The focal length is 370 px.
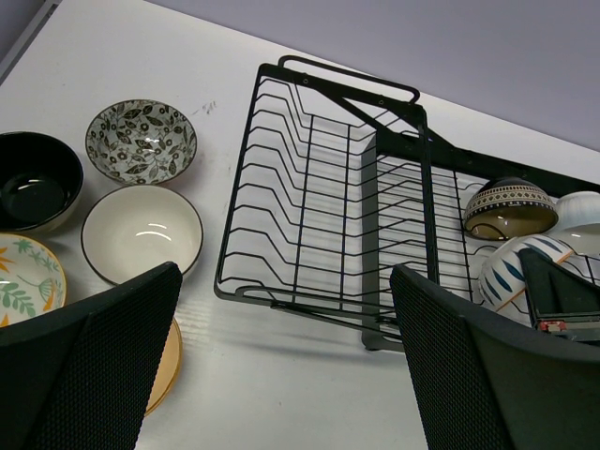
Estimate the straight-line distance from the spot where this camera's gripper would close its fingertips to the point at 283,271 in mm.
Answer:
303

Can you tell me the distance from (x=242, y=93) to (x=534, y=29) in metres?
0.43

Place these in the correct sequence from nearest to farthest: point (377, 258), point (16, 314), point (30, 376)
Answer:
point (30, 376)
point (16, 314)
point (377, 258)

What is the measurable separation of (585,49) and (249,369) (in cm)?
65.3

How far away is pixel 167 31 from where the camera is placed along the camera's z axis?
56.1 centimetres

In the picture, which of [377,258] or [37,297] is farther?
[377,258]

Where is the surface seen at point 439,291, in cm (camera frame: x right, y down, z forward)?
(4.3, 1.9, 11.1)

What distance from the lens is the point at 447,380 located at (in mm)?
94

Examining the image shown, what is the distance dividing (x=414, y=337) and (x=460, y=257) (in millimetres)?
438

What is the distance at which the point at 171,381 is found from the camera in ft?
1.04

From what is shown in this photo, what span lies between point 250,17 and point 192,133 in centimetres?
27.1

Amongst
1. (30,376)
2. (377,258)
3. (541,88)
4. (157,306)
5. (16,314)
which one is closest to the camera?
(30,376)

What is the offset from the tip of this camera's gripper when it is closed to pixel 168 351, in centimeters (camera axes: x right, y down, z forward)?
(-11.8, 10.0, 19.8)

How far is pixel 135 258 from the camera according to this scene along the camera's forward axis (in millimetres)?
402

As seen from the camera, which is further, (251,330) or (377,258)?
(377,258)

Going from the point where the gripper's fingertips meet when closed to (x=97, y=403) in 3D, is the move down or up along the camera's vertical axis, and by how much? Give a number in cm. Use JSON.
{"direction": "down", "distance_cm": 2.6}

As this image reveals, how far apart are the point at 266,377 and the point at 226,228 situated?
182 millimetres

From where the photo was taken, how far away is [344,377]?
0.42 meters

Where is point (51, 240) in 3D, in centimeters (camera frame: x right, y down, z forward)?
(-26.9, 1.4, 39.3)

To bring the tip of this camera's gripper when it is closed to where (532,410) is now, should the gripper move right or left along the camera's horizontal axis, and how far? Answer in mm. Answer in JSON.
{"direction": "right", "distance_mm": 45}

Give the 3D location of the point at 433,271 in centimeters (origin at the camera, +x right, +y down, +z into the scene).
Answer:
(13.0, 4.3, 35.4)

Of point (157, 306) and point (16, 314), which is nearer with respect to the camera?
point (157, 306)

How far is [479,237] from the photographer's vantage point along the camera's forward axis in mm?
530

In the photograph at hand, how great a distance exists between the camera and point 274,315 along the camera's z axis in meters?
0.43

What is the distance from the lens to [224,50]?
57.5 cm

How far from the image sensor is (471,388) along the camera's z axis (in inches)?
3.19

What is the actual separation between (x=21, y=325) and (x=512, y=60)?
695 mm
